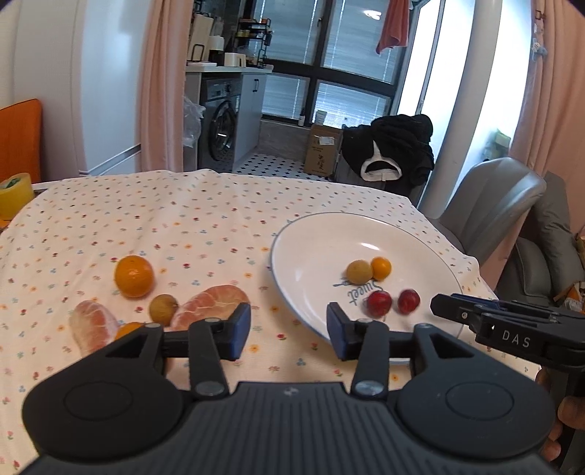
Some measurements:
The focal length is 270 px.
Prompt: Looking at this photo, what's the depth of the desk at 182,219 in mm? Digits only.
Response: 333

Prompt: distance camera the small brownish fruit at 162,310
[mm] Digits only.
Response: 195

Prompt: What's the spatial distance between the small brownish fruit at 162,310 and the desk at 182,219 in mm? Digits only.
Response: 166

